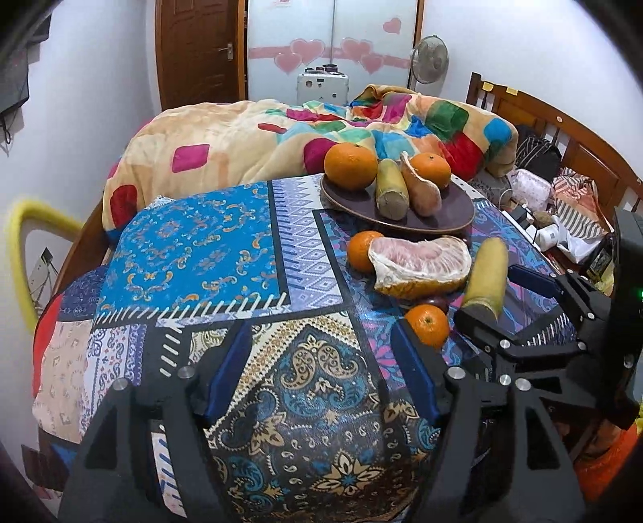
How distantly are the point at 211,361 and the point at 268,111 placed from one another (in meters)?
0.91

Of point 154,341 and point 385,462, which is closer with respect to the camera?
point 385,462

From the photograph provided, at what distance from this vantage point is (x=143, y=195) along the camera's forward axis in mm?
476

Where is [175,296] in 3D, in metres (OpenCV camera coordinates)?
(-0.125, 0.032, 0.184)

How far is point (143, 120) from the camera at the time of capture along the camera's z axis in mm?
1611

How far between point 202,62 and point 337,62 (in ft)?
4.42

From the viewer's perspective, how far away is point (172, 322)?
6.44 inches

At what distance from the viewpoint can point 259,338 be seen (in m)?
0.16

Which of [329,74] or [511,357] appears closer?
[511,357]

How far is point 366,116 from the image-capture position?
966 mm

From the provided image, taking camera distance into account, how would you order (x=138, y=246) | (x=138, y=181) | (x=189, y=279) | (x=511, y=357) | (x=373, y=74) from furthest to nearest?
(x=373, y=74) > (x=138, y=181) > (x=138, y=246) > (x=189, y=279) > (x=511, y=357)

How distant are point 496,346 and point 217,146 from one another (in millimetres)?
603

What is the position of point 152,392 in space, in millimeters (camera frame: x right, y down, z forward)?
(-57, 45, 59)

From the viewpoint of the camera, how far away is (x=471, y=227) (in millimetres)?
269

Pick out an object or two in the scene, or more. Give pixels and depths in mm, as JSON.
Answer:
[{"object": "colourful blanket", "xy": [240, 145], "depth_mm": 500}, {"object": "pomelo wedge", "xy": [422, 262], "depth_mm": 175}, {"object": "small orange", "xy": [428, 324], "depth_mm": 141}]

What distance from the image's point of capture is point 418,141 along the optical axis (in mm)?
601

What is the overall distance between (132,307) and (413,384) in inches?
8.58

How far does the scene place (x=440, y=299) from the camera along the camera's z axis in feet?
0.55
